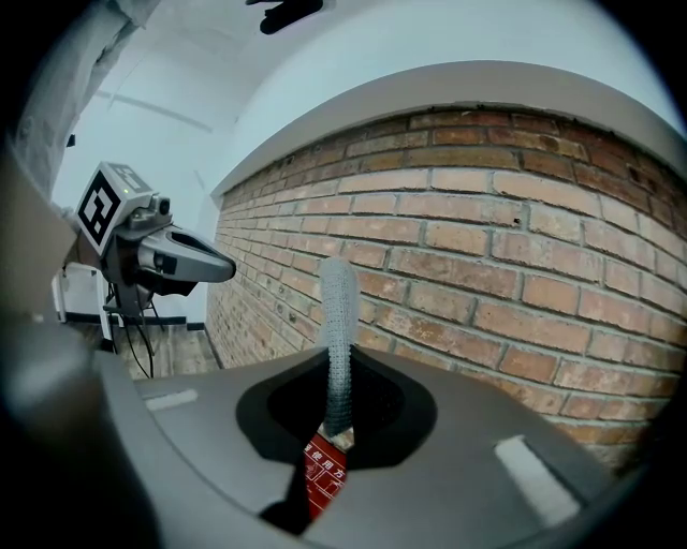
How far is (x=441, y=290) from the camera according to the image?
258 mm

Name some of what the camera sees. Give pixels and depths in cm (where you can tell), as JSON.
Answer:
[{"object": "cloth", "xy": [337, 322], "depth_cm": 9.8}, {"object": "box", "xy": [322, 472]}]

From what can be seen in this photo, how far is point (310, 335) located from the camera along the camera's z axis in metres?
0.432

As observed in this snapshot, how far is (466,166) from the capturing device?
9.34 inches

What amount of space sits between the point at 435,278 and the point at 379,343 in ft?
0.566

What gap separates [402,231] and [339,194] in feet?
0.702

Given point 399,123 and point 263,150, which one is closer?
point 399,123

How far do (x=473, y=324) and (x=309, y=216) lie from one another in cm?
49.3

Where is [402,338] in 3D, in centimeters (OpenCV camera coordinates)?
(11.2, 13.3, 29.0)

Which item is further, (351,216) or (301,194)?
(301,194)

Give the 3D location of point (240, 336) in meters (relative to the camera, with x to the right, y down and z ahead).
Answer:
(-0.552, 0.354, 0.740)

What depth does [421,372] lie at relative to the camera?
6.7cm

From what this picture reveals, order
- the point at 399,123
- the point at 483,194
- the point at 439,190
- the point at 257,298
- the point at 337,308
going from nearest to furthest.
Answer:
the point at 337,308, the point at 483,194, the point at 439,190, the point at 399,123, the point at 257,298

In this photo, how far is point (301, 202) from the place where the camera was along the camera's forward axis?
20.49 inches

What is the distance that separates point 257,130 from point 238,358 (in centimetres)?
118.1

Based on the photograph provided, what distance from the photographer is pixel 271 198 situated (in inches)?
26.14

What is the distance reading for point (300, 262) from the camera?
0.488 meters

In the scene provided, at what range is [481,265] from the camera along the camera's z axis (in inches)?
8.74
